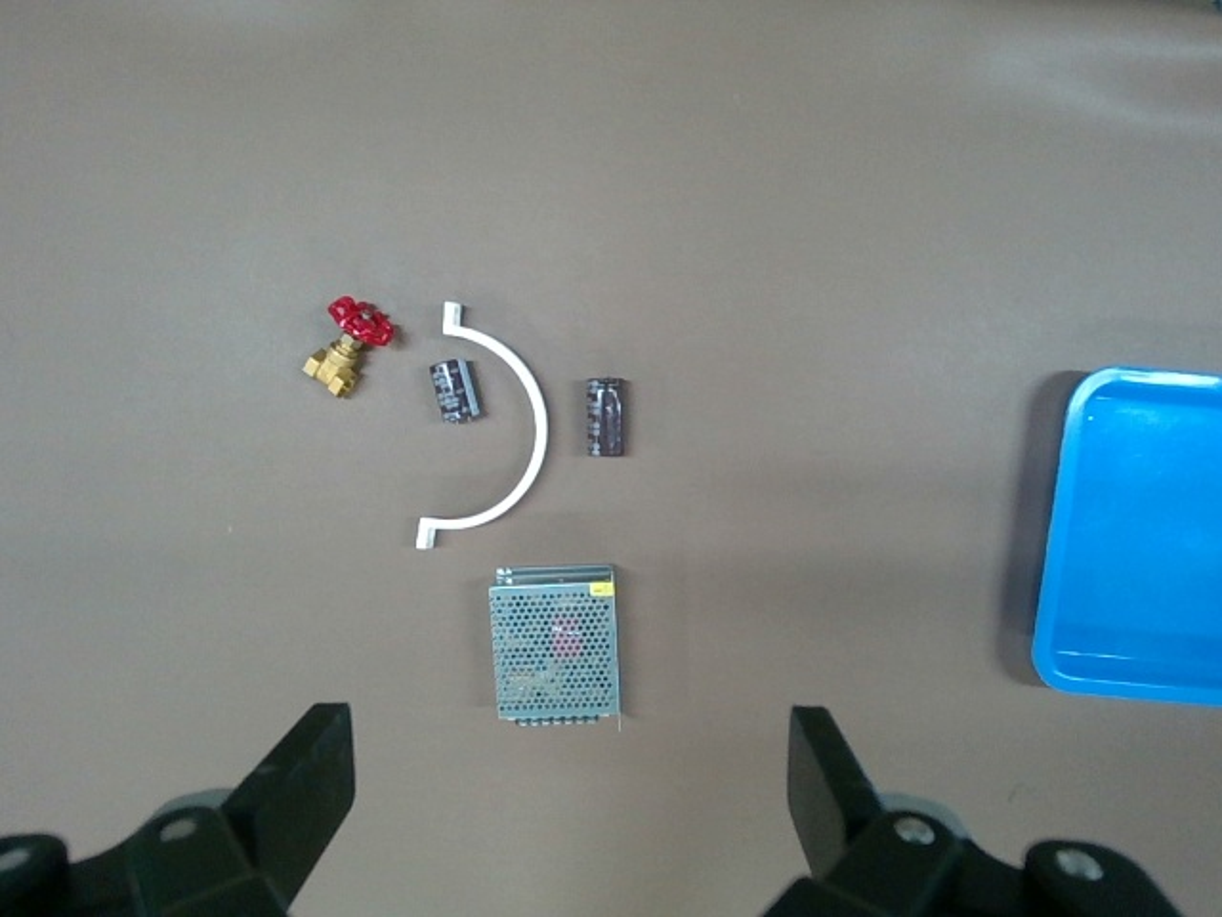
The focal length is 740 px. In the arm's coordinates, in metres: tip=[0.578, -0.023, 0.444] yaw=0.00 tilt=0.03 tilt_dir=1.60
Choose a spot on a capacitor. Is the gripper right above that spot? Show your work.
Capacitor: at (604, 392)
Where the gripper would land: (606, 512)
Gap right in the picture: about 0.001 m
Gap up in the picture: about 0.097 m
Picture right, in the arm's axes = (cos(yaw), sin(yaw)) = (cos(0.00), sin(0.00)) = (1.000, 0.000)
Picture up, in the arm's axes = (-sin(yaw), cos(yaw)) = (0.000, 1.000)
Move = gap right * picture right + gap up * picture up = 0.001 * (1.000, 0.000) + 0.097 * (0.000, 1.000) = (0.001, 0.097) m
Goal = tip + move = (0.578, -0.023) + (0.001, 0.097) = (0.579, 0.074) m
Distance to move = sqrt(0.001^2 + 0.097^2) = 0.097 m
Lined up (within 0.02 m)? 0.097 >= 0.02, so no
